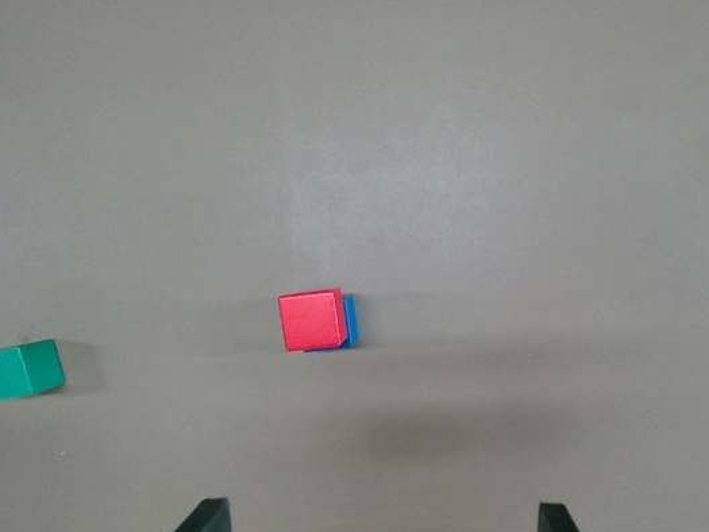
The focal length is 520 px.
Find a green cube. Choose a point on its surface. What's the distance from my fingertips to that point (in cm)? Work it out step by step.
Where the fingertips would meet: at (388, 513), depth ≈ 16.4 cm
Green cube: at (24, 371), depth ≈ 50.6 cm
Forward = object depth − fingertip depth = 50.6 − 16.4 = 34.2 cm
Right of the fingertips ≈ -37.9 cm
Down from the fingertips ≈ -1.2 cm
Straight-line distance = √(forward² + right² + down²) = √(34.2² + (-37.9)² + (-1.2)²) = 51.1 cm
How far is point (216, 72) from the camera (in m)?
0.52
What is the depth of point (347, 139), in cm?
52.8
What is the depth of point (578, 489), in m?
0.58
